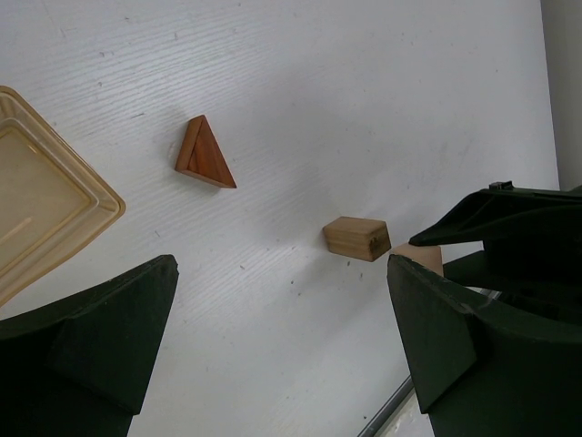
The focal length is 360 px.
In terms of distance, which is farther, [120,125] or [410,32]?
[410,32]

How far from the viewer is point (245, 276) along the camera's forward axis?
1.051 ft

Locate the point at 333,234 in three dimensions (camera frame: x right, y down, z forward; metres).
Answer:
(0.040, 0.011, 0.359)

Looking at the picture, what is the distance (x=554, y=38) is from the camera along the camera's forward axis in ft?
2.076

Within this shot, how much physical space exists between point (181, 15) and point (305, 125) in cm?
13.8

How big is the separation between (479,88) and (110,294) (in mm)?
573

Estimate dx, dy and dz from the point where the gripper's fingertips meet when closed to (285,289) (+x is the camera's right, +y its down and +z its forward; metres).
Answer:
(-0.002, 0.047, 0.198)

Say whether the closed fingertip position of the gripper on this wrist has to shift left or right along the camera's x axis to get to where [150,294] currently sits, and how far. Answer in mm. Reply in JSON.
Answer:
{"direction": "left", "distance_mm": 45}

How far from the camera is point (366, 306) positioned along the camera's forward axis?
41.9 cm

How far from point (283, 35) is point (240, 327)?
26.6cm

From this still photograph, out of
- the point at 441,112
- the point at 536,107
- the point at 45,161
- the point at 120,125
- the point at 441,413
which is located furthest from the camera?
the point at 536,107

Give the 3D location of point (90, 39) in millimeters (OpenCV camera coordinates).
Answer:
(-135, -122, 234)

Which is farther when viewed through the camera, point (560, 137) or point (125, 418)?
point (560, 137)

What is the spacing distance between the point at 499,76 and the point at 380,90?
281 millimetres

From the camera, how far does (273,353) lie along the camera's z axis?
347mm

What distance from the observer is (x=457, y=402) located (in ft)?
0.291

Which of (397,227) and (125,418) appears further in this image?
(397,227)

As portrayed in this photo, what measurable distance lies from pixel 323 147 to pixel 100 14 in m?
0.210

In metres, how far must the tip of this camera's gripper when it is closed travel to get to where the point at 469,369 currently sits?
0.084

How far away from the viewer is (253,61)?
0.998 ft

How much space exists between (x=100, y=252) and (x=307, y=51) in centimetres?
25.2

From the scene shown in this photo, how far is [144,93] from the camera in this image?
0.841 feet

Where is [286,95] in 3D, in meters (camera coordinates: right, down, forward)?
(-0.006, -0.118, 0.327)

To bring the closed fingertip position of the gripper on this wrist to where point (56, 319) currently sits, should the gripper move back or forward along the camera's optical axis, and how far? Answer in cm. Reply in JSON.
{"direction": "back", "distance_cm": 6.7}

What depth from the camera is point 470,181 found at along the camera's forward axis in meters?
0.528

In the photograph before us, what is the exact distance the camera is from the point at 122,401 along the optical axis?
105mm

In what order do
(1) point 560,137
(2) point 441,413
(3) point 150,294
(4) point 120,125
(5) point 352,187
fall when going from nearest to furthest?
(2) point 441,413 < (3) point 150,294 < (4) point 120,125 < (5) point 352,187 < (1) point 560,137
